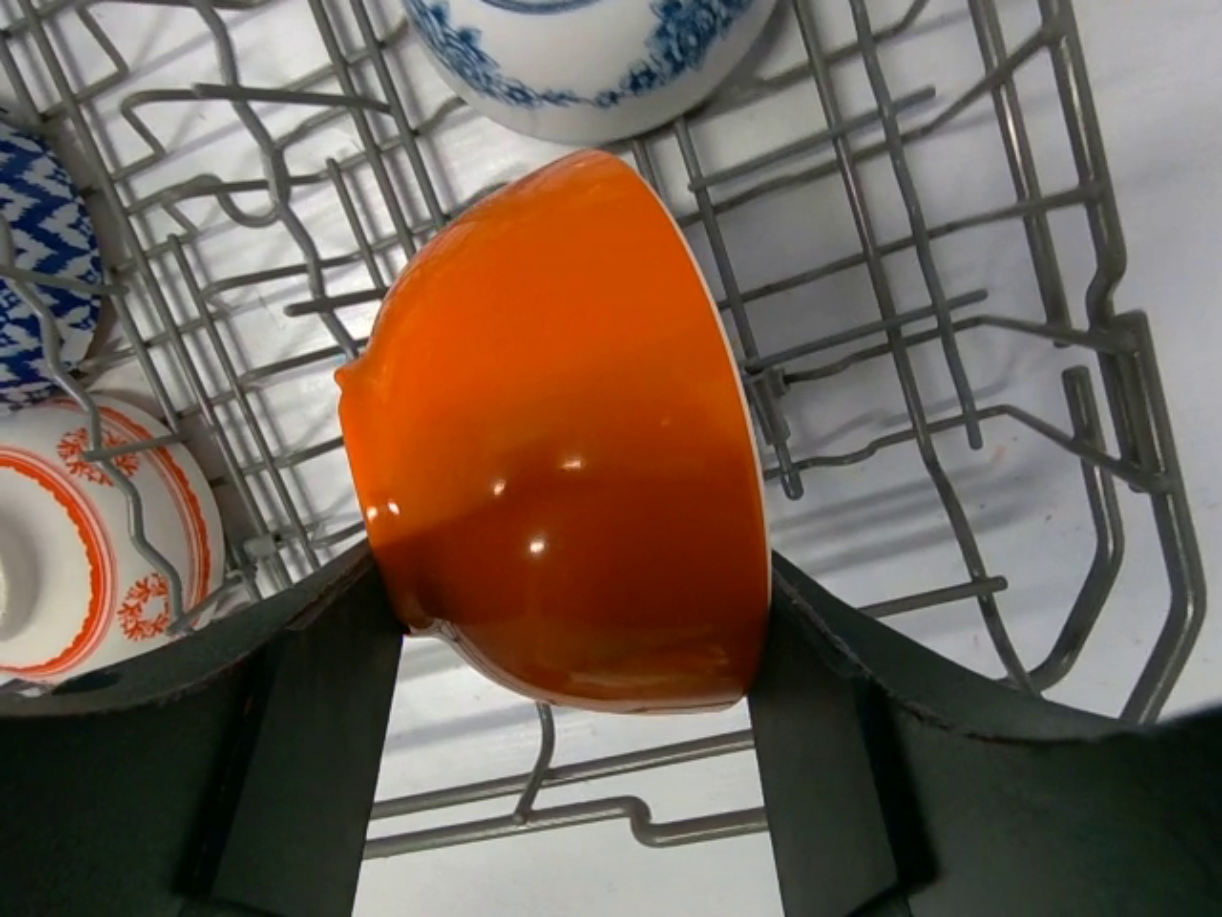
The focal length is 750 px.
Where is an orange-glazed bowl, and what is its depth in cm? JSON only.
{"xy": [556, 440], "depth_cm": 10.7}
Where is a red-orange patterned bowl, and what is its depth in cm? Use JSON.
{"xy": [77, 537], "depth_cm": 24.8}
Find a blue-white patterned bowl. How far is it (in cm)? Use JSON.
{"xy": [575, 46], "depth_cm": 18.6}
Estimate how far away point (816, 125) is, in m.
0.228
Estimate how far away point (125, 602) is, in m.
0.256
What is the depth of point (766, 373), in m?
0.243
